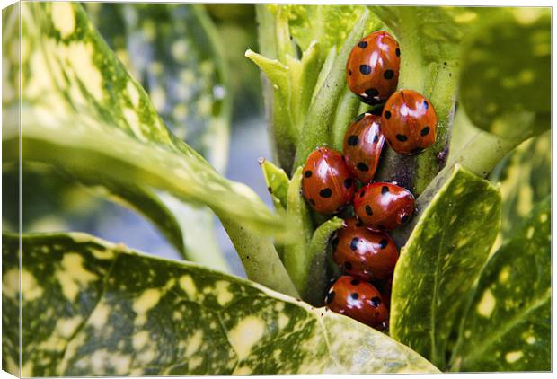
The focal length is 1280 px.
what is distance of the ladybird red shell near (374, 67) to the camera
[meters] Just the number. 0.119
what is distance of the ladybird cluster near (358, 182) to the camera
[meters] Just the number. 0.124
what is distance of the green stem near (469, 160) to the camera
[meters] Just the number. 0.119
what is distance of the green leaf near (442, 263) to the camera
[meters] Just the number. 0.121
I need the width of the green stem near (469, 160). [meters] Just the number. 0.003
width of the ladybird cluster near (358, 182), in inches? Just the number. 0.4
